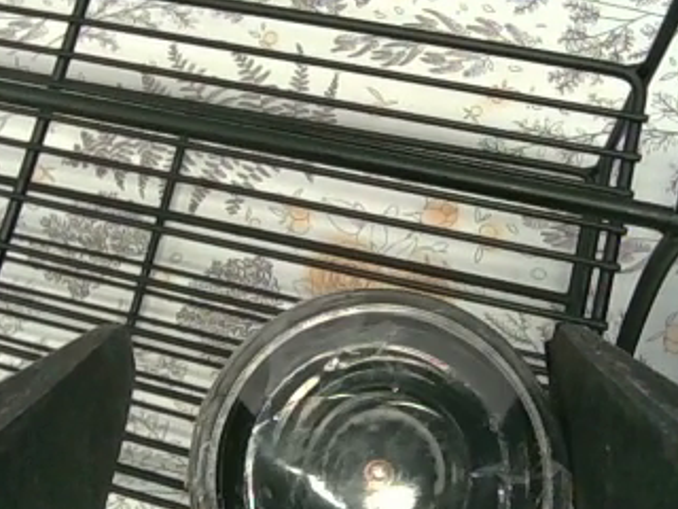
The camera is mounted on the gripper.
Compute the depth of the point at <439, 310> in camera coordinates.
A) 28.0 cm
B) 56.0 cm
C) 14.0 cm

C)

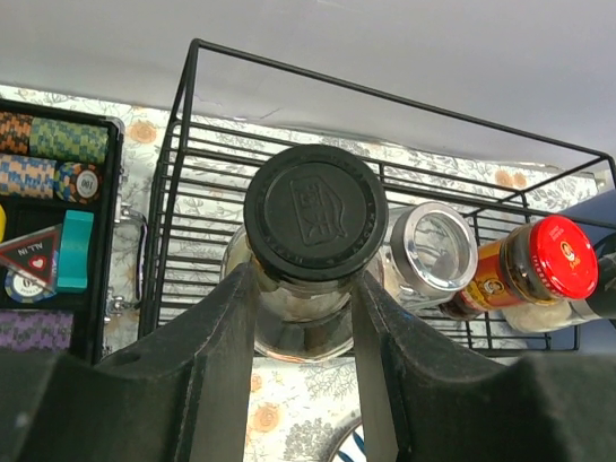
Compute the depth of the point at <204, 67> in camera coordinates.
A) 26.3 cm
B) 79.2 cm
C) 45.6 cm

C)

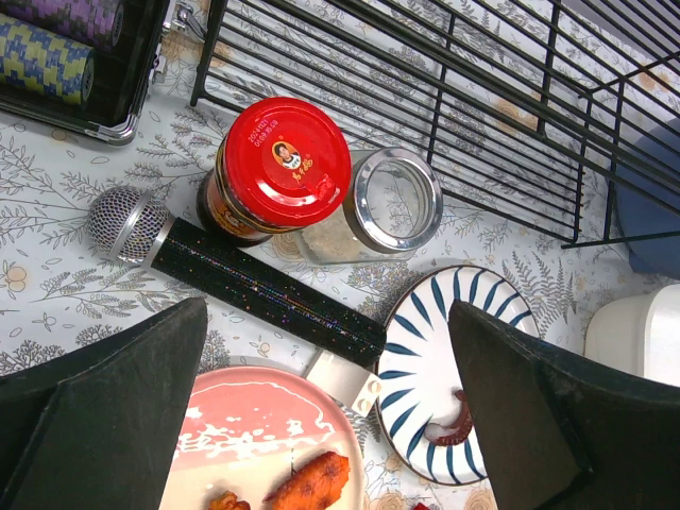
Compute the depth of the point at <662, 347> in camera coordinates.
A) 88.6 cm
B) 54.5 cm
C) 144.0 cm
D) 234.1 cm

B)

